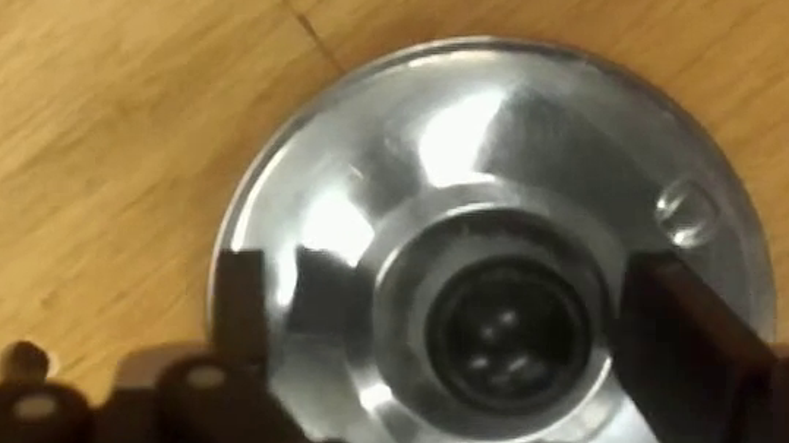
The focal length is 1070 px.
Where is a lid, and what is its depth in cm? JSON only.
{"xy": [477, 125], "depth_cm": 17.9}
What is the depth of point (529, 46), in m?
0.18
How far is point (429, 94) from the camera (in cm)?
18.0
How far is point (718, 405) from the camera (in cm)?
13.5
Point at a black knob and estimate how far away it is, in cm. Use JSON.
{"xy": [511, 334], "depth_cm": 17.3}
